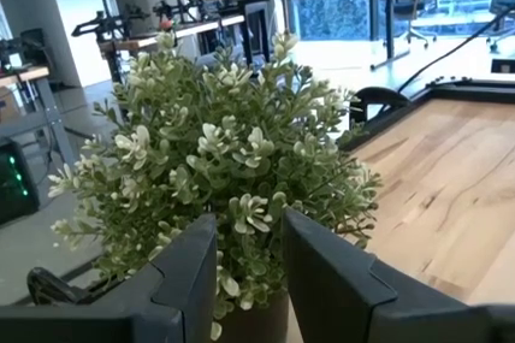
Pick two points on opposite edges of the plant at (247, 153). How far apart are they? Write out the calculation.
Actual span ≈ 15.6 cm
Endpoints: (115, 281), (323, 81)
Span in the image = √((323 - 115)² + (281 - 81)²) = 289 px
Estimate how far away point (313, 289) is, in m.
0.081
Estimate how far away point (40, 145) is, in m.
3.206
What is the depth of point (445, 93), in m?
0.709
